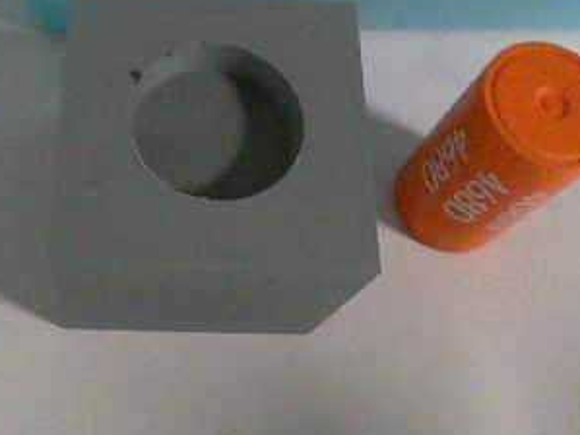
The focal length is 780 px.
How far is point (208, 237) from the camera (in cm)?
20.6
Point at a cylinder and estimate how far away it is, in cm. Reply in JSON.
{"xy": [505, 148], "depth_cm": 23.2}
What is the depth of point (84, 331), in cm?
27.3
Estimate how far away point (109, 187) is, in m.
0.21
